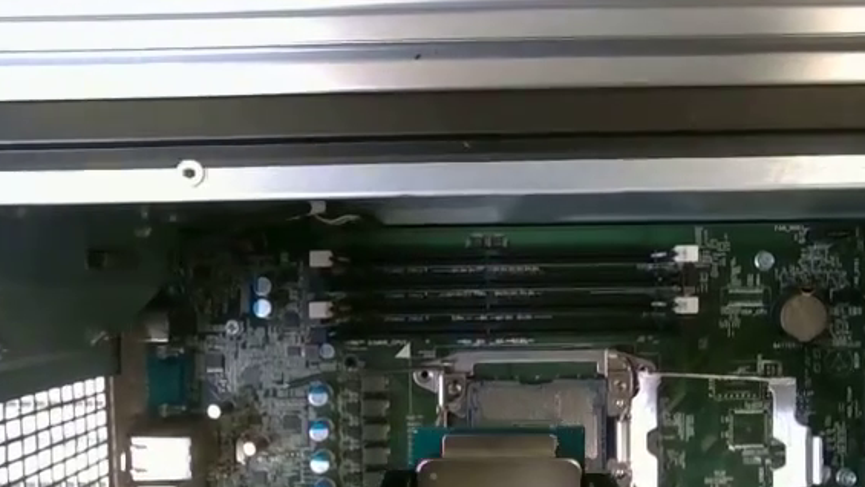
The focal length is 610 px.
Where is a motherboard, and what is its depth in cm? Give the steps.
Position in the image: (698, 345)
Opposite edges: (182, 374), (863, 396)
Size in the image = √((863 - 182)² + (396 - 374)²) = 681 px
Actual size ≈ 29.4 cm
Distance = focal length · actual size / size in the image = 610 · 29.4 / 681 = 26.3 cm
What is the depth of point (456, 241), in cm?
25.7
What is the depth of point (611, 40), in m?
0.273
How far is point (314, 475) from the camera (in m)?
0.261
